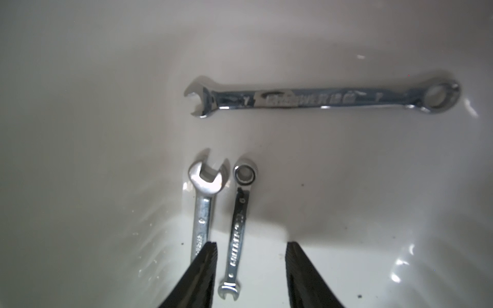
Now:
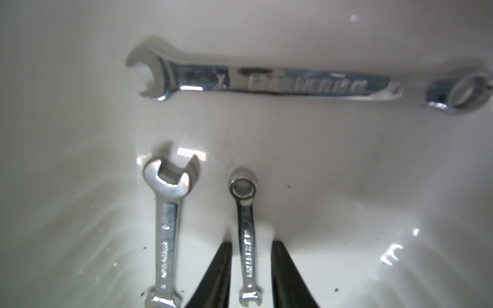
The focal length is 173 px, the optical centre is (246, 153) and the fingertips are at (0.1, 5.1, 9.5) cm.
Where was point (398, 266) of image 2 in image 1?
[419, 266]
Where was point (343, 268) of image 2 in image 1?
[365, 267]
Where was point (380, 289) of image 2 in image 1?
[404, 292]
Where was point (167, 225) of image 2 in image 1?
[203, 219]
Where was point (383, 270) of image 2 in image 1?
[403, 270]
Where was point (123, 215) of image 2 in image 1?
[169, 211]
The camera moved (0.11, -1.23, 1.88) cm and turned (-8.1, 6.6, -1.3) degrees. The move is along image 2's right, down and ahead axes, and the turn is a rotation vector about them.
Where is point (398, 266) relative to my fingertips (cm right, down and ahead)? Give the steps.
Match in image 1: (419, 266)
Lens distortion: small
Corrected for the turn = (419, 266) rotated by (8.1, -6.6, 1.3) degrees = (371, 228)
Disparity in y = 228 - 266 = -38 px
Pixels from centre = 228 - 153 = 75 px
Depth = (focal length * move down - pixels from centre * move ahead) / disparity = (173 * (-1.23) - 75 * 1.88) / (-38) = (-212.79 - 141) / (-38) = -353.79 / (-38) = 9.3 cm
Right of the camera ~ 8.3 cm
Down from the camera ~ 5.7 cm
Offset = (right, down, depth) - fingertips = (8.3, 5.7, 9.3) - (0.1, 5.1, 9.5) = (8.2, 0.6, -0.2) cm
Between the fingers? no
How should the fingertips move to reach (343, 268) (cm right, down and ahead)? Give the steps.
Match in image 1: (365, 267)
Lens distortion: small
Corrected for the turn = (365, 267) rotated by (8.1, -6.6, 1.3) degrees = (328, 231)
Disparity in y = 231 - 268 = -37 px
Pixels from centre = 231 - 153 = 78 px
Depth = (focal length * move down - pixels from centre * move ahead) / disparity = (173 * (-1.23) - 78 * 1.88) / (-37) = (-212.79 - 146.64) / (-37) = -359.43 / (-37) = 9.7 cm
Right of the camera ~ 5.5 cm
Down from the camera ~ 6.0 cm
Offset = (right, down, depth) - fingertips = (5.5, 6.0, 9.7) - (0.1, 5.1, 9.5) = (5.4, 0.9, 0.2) cm
Between the fingers? no
